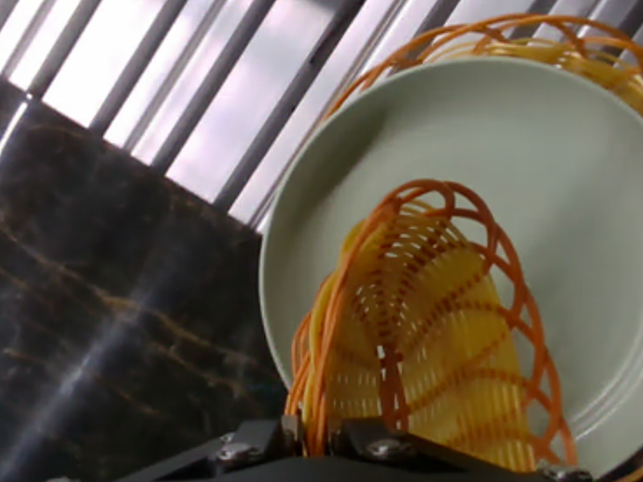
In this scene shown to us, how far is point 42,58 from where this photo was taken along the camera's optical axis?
16.68 inches

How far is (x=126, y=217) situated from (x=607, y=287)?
24.6cm

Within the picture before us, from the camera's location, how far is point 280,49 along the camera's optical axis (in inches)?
15.89

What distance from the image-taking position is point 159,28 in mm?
413

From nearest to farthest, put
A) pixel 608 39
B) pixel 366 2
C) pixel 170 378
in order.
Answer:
pixel 608 39 < pixel 366 2 < pixel 170 378

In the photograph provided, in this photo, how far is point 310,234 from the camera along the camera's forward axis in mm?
377

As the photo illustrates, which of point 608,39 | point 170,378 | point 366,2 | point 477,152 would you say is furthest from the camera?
point 170,378

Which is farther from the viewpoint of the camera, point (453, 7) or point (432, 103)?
point (453, 7)

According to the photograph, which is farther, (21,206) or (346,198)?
(21,206)

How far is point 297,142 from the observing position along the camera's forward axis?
1.333 feet

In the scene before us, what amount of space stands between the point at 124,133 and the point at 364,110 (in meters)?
0.141

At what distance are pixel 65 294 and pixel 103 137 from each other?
0.288 ft

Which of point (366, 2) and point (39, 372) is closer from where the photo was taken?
point (366, 2)

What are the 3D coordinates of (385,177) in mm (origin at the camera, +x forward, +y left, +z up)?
(377, -31, 31)

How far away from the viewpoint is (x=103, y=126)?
0.422 m

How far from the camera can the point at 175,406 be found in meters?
0.427

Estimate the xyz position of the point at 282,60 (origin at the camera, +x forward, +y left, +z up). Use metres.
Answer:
(0.404, 0.020, 0.093)

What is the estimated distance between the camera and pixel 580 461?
0.353 metres

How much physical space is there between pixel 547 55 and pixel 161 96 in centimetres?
19.7

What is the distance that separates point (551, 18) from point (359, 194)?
118 mm

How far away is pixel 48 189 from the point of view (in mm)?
428

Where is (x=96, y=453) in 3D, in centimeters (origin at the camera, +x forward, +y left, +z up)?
(43.6, 12.2, -11.5)

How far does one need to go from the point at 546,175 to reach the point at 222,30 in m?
0.180
